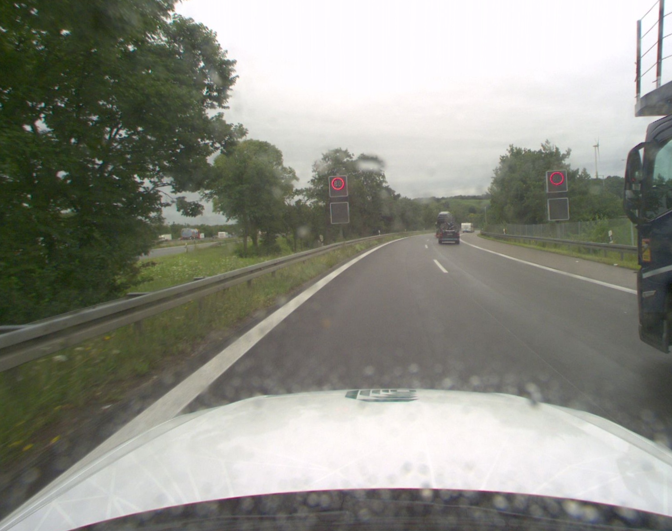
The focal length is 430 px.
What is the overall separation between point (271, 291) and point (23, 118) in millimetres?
5655

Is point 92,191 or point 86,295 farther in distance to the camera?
point 92,191

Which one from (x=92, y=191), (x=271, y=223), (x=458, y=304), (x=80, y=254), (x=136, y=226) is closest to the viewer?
(x=458, y=304)

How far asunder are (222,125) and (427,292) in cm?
595

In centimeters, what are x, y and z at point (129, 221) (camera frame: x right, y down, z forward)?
(-471, -104, 1046)

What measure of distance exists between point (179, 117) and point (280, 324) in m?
5.69

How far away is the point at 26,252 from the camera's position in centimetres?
900

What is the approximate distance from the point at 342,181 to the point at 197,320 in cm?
2739

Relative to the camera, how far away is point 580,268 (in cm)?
1550

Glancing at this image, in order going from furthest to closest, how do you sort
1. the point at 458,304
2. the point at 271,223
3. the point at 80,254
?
the point at 271,223, the point at 80,254, the point at 458,304

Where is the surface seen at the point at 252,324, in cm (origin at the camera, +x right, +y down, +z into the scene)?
(-130, 92, 724)

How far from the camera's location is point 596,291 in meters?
9.73

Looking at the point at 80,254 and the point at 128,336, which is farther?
the point at 80,254

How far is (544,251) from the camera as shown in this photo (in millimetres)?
26650

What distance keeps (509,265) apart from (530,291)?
23.6 ft

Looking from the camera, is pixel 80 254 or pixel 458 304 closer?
pixel 458 304

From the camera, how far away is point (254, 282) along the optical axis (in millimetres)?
10423

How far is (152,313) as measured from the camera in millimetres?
5946

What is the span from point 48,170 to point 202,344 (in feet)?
21.3

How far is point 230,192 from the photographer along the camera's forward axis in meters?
33.9

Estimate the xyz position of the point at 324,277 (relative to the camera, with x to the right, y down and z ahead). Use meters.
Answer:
(-0.31, 0.34, 13.76)

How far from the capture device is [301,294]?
1039 cm

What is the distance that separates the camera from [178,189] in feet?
38.4
